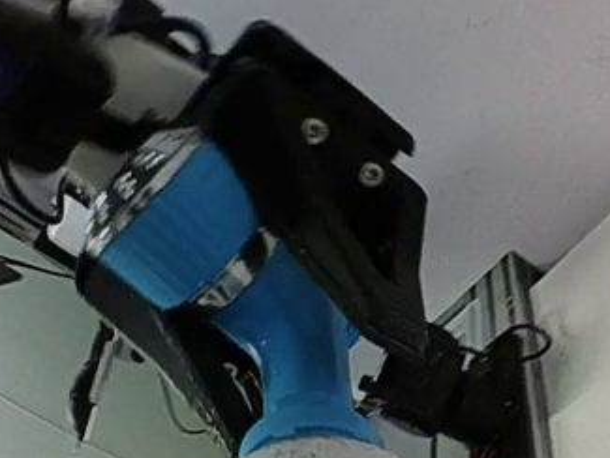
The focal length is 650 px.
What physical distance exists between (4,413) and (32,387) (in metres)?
0.264

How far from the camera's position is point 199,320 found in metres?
0.145

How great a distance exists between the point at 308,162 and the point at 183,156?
0.110 feet

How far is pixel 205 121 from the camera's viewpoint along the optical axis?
0.524 ft

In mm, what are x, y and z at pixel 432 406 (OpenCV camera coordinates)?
(104, 146, 511)

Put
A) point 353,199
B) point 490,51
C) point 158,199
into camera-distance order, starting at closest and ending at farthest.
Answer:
point 158,199 < point 353,199 < point 490,51

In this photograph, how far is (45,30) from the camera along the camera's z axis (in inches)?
5.97

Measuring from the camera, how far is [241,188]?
148 millimetres

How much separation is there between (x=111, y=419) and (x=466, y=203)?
1377 mm

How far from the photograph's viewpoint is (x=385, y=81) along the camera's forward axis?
595mm

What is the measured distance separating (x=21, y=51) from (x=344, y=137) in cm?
8.9

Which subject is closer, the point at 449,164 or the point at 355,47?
the point at 355,47

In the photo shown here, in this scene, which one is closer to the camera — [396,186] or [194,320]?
[194,320]

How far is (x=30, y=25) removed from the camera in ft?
0.490

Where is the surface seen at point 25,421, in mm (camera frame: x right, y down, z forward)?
(-880, 608, 1852)

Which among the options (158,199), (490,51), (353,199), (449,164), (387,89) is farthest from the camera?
(449,164)

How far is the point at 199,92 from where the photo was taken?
0.563 feet

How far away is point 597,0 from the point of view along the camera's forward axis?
50.5 centimetres

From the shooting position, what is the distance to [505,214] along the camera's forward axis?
2.175 ft

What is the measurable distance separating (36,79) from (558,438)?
20.35 inches

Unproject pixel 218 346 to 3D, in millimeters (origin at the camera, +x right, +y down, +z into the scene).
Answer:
(-20, 27, 145)

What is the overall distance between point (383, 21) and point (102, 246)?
0.474m
